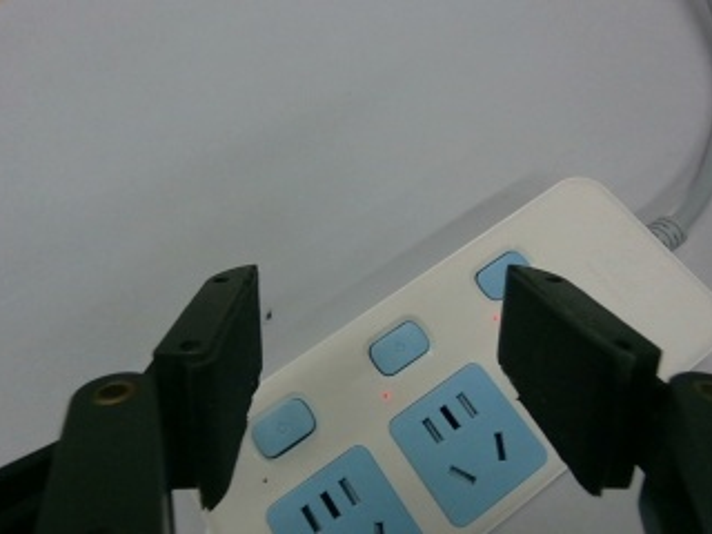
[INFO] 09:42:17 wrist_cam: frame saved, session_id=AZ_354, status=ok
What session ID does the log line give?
The session ID in the log line is AZ_354.
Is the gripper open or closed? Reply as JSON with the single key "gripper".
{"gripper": "open"}
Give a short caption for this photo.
Robot gripper above a power strip
Depth estimate for the blue button at <399, 348>, please. I need it in millimetres.
approx. 151 millimeters
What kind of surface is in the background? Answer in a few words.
A plain, pale grey-white surface
